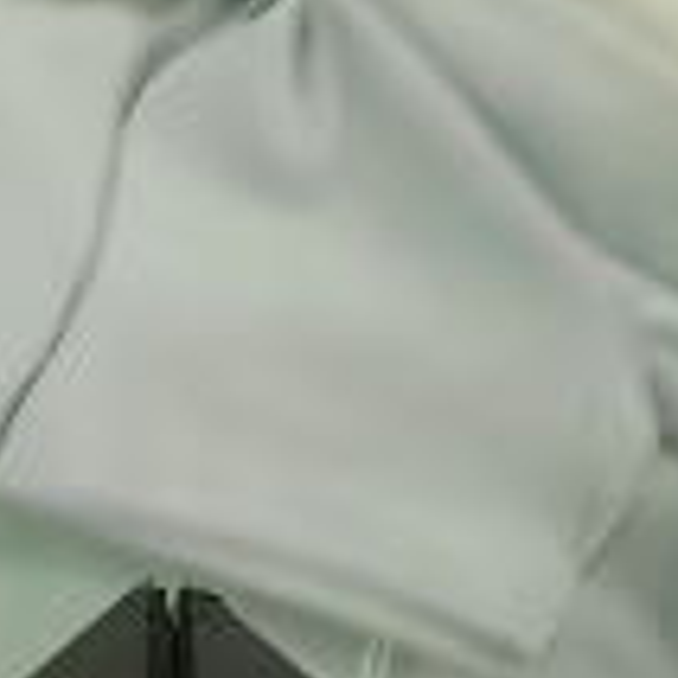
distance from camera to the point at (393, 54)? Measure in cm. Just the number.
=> 39.8
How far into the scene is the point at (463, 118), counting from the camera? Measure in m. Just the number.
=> 0.412
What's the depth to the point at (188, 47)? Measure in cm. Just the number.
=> 36.6
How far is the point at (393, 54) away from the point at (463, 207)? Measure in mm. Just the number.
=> 46
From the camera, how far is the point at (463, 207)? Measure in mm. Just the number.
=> 416
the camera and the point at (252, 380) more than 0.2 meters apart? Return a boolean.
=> true
